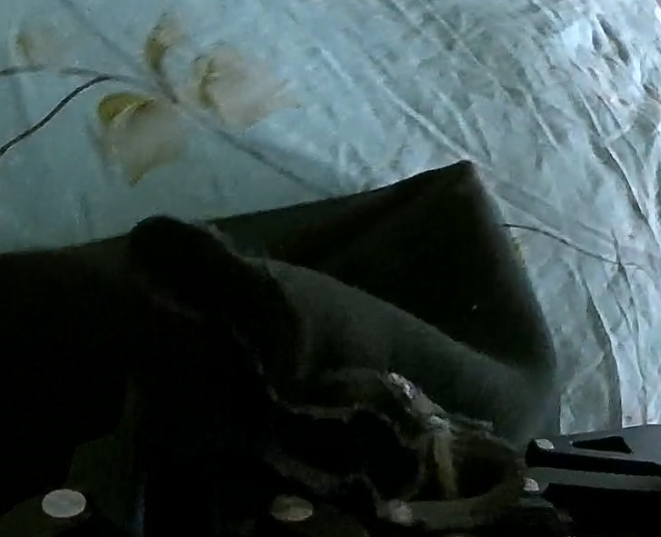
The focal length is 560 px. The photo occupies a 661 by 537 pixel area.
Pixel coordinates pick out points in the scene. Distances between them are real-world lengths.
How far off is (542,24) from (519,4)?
0.025m

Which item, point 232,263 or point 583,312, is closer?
point 232,263

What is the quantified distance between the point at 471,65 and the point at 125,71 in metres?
0.213

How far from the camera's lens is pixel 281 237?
0.609ft

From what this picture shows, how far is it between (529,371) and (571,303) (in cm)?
10.8

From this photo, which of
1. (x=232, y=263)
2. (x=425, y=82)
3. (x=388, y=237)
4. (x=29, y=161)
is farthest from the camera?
(x=425, y=82)

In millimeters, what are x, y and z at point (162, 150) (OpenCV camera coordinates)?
(-55, -40, 178)

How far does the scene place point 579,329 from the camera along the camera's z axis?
0.997 ft

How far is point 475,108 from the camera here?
0.301 metres

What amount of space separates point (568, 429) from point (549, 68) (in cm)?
24.0

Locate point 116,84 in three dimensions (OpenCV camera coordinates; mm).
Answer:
(-70, -62, 172)

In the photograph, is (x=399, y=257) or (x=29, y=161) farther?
(x=399, y=257)

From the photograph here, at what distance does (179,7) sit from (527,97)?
0.768 ft

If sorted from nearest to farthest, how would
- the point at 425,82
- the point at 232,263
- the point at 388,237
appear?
the point at 232,263 < the point at 388,237 < the point at 425,82

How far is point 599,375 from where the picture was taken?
306mm

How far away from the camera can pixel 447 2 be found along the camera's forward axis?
32.0cm

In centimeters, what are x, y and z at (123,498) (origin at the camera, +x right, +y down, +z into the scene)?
(-3.1, 3.7, 7.9)

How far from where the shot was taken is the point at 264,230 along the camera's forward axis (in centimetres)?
18.4

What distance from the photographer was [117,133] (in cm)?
16.9

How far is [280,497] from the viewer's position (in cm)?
9.1

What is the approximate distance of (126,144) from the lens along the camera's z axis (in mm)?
170

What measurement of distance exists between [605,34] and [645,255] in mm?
240

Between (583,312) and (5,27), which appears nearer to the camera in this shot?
(5,27)
